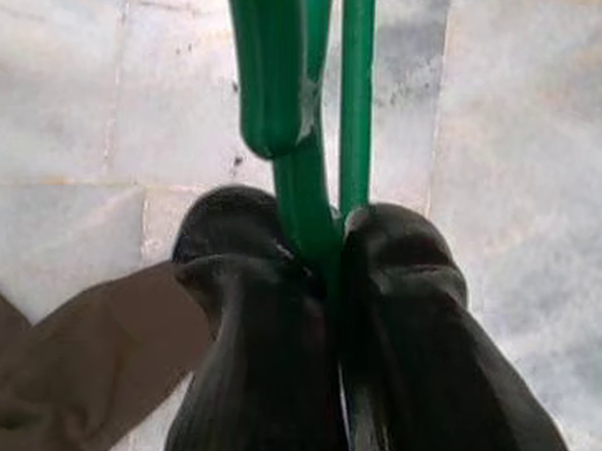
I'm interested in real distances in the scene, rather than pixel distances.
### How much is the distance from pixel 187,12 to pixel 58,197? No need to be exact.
approximately 23 centimeters

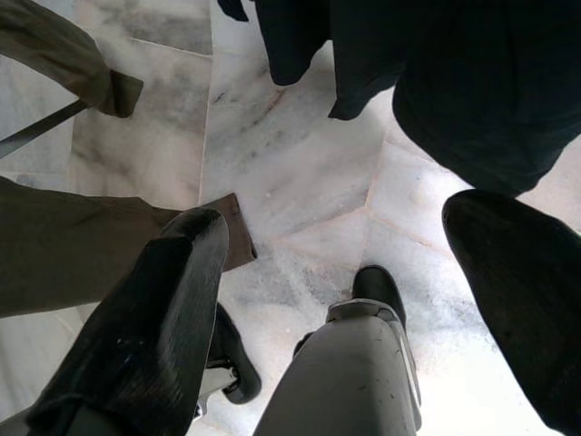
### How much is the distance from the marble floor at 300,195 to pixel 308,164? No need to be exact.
approximately 5 centimeters

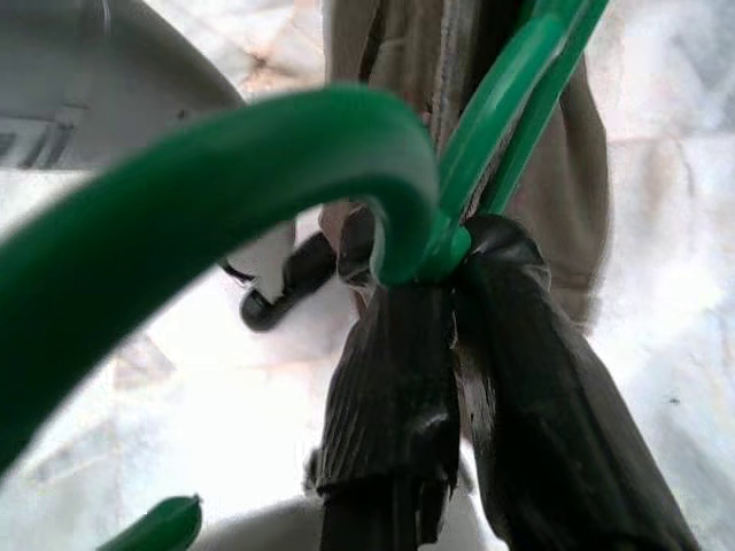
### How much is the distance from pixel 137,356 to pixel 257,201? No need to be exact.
approximately 86 centimeters

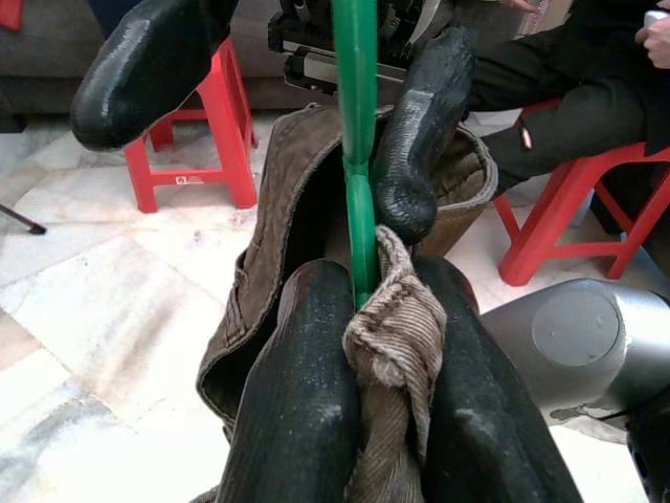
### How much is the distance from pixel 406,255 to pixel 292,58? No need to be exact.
approximately 12 centimeters

